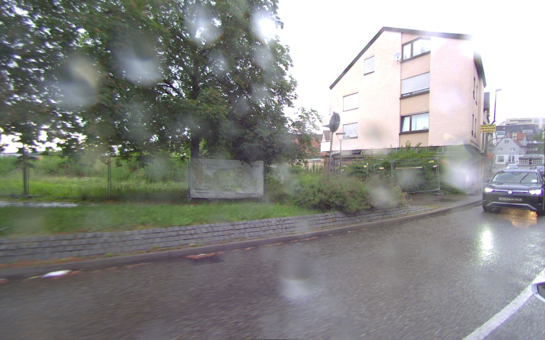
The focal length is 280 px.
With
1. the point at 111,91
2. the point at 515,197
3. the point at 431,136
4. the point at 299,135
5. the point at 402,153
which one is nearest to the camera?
the point at 111,91

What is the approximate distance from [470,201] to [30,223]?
1594 centimetres

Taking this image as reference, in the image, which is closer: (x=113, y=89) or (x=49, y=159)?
(x=113, y=89)

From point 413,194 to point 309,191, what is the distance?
32.7ft

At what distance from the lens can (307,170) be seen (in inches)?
1047

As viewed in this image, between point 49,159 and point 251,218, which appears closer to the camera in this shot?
point 251,218

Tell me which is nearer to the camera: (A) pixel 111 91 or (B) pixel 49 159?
(A) pixel 111 91

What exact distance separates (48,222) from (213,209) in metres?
3.09

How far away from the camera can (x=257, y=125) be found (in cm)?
1235

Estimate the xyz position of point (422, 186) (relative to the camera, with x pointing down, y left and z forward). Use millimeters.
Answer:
(835, -8740, 16474)

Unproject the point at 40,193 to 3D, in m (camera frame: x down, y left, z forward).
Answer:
(0.94, 10.58, 12.63)

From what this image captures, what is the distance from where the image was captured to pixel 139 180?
20975 mm

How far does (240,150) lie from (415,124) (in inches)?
591

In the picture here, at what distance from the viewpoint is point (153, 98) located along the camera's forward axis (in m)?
11.5

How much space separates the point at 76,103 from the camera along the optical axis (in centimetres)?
565

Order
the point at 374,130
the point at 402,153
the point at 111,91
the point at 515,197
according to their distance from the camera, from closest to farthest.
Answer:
the point at 111,91 → the point at 515,197 → the point at 402,153 → the point at 374,130

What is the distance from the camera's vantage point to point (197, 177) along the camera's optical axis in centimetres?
1282

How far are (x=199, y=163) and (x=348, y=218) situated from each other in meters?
7.60

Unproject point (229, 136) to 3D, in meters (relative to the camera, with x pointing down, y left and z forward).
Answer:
(-1.50, 1.95, 12.20)

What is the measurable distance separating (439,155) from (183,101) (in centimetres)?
1577

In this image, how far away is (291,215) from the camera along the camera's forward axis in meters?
7.16

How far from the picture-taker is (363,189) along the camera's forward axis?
8469 mm

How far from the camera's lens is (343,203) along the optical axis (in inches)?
315
